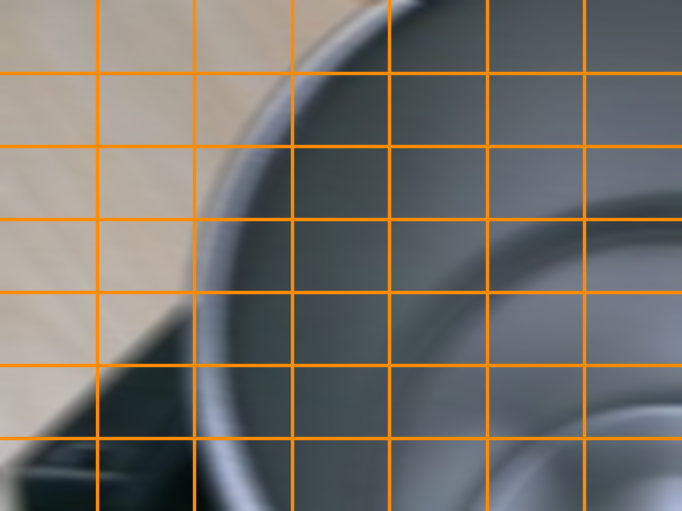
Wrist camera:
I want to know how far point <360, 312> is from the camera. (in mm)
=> 95
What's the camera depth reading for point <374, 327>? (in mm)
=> 97
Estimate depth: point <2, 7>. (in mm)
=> 325
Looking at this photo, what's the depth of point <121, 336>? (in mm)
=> 242
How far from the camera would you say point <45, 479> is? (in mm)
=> 70
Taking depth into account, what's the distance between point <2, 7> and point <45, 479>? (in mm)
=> 279
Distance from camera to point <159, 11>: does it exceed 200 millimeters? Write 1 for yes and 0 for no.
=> 1
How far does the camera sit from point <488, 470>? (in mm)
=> 123
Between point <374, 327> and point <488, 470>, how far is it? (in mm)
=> 35
